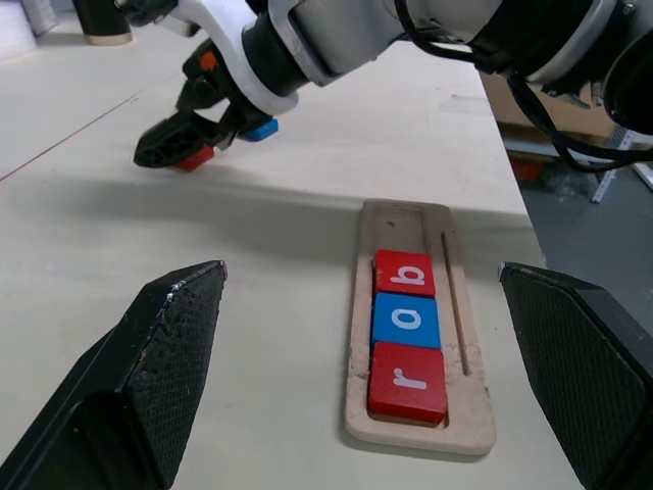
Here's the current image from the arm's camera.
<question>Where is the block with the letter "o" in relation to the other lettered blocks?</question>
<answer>It is in the wooden tray, between the "b" block and the "r" block.</answer>
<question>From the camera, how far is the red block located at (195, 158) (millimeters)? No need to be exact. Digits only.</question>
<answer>312</answer>
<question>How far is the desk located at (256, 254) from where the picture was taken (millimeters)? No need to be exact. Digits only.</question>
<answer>242</answer>
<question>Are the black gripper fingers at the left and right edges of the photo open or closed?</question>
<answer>Open</answer>
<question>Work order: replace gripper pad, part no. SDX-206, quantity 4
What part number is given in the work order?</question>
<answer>SDX-206</answer>
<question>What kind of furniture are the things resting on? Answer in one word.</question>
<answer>Table</answer>
